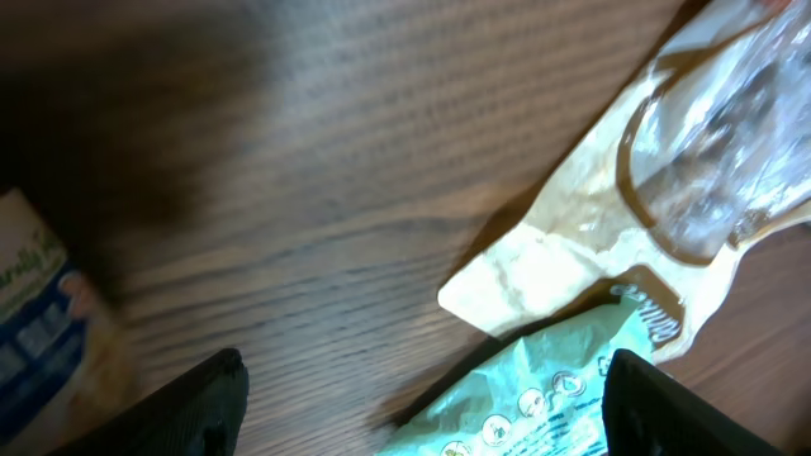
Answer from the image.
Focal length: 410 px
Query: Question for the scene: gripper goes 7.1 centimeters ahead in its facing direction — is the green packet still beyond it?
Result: No
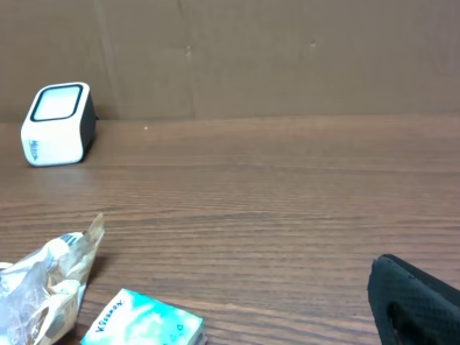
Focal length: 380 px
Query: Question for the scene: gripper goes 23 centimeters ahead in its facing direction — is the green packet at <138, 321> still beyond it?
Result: No
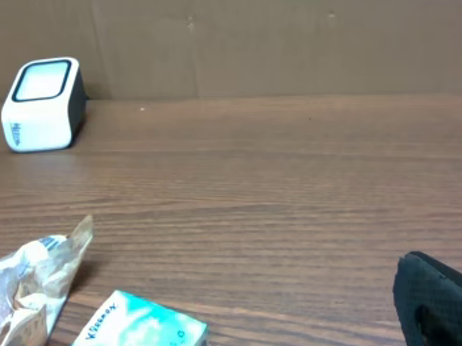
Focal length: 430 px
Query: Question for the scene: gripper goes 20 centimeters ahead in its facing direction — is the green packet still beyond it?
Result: No
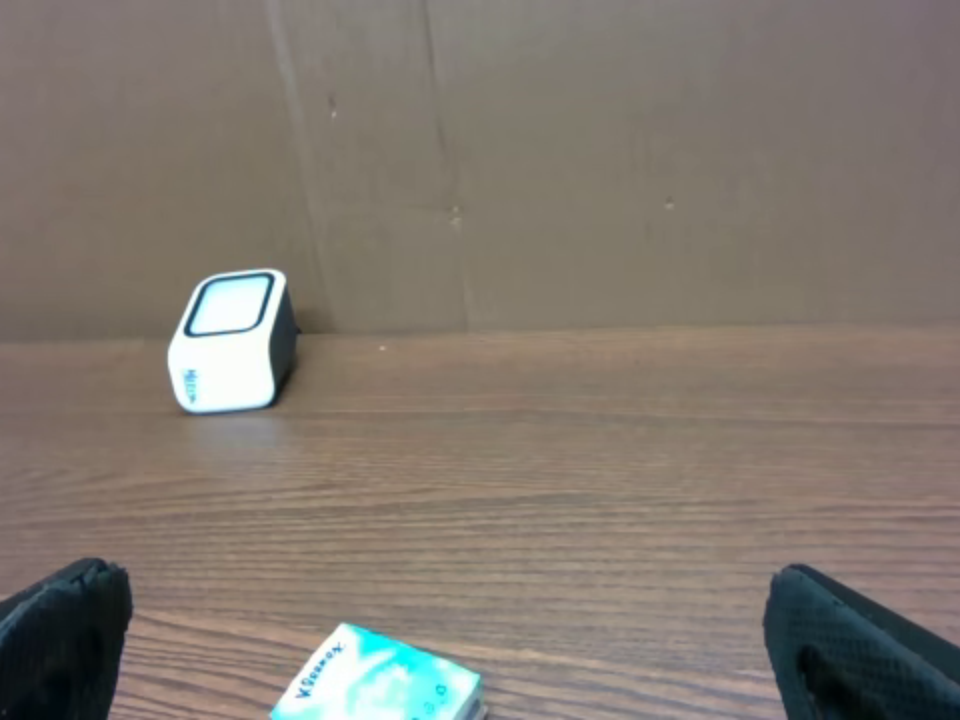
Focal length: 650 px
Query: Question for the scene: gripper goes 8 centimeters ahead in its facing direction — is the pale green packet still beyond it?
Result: Yes
